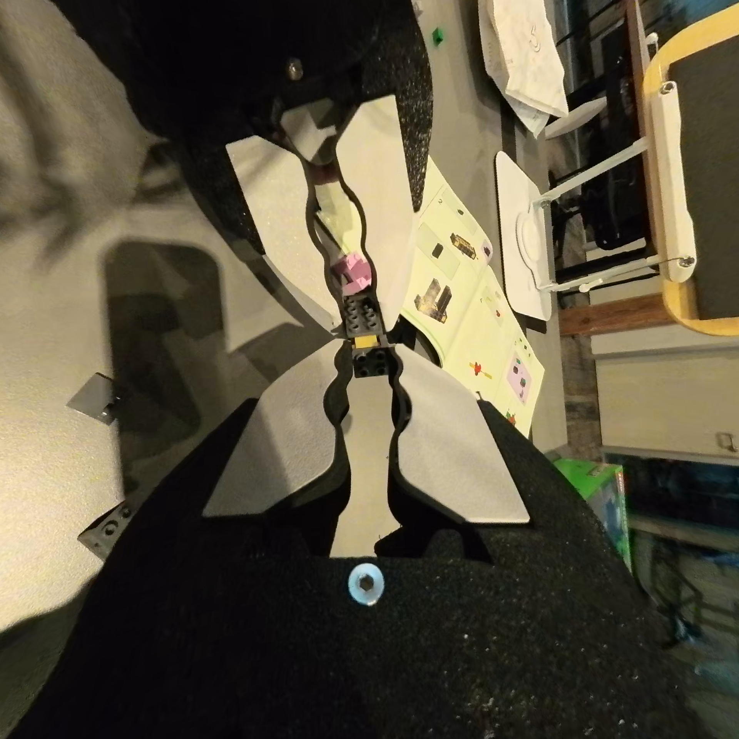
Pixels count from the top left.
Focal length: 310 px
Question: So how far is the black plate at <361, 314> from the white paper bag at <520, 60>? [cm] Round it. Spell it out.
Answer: Forty-seven centimetres.

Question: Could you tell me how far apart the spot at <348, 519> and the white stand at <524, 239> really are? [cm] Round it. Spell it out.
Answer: Forty-four centimetres.

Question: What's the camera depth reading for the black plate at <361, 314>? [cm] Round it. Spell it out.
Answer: Fifteen centimetres.

